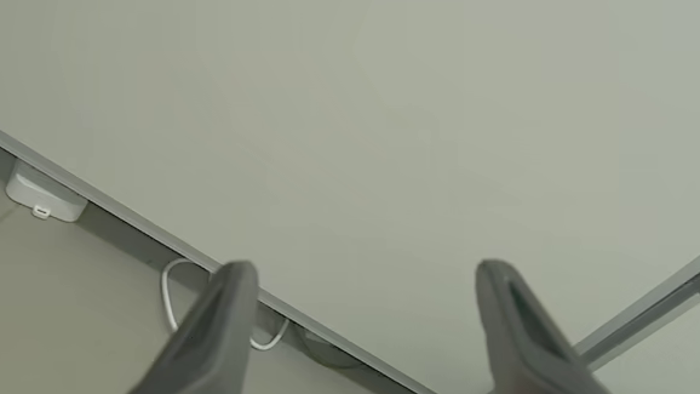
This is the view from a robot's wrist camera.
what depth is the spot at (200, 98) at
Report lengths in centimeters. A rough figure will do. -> 71 centimeters
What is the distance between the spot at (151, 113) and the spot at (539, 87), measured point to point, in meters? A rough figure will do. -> 0.45 meters
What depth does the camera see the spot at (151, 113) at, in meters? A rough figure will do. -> 0.72 meters
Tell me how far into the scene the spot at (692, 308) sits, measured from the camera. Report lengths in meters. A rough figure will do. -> 0.83 meters
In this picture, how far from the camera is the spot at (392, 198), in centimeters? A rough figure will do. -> 76 centimeters
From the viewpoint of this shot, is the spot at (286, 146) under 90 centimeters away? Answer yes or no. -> Yes
